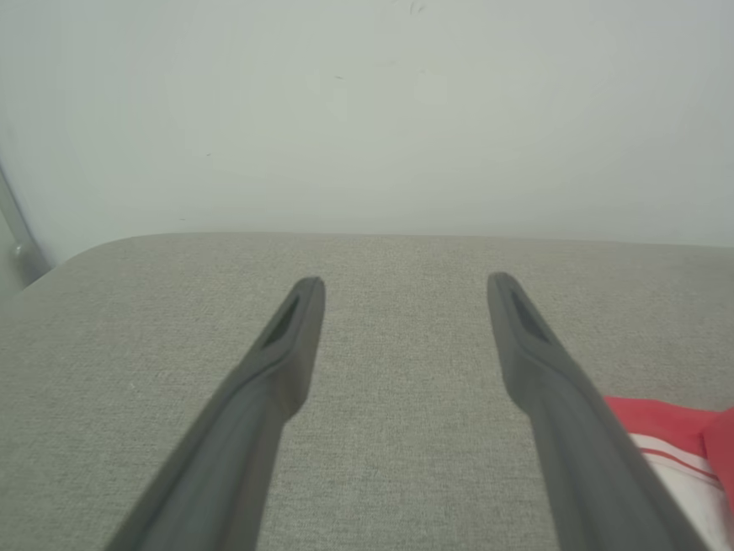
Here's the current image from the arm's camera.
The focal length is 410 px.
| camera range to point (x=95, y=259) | 49 centimeters |
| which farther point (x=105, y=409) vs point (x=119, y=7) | point (x=119, y=7) |
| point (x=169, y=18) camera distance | 57 centimeters |
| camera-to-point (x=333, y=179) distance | 67 centimeters |
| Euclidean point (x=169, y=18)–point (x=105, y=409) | 52 centimeters |
